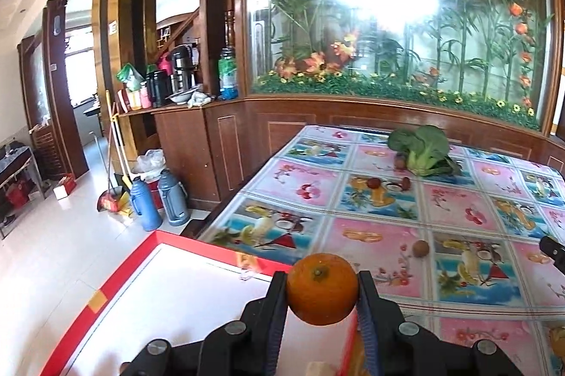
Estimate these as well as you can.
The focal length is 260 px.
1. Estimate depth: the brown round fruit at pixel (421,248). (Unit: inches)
It's roughly 12.3 inches from the lens.
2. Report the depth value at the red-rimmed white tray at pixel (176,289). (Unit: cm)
That's 25.1 centimetres.
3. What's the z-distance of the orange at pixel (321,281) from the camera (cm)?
About 10.4 centimetres.
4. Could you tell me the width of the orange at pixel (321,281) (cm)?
About 3.0 centimetres, judging by the image.
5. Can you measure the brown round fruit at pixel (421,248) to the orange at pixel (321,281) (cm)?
About 24.4 centimetres.
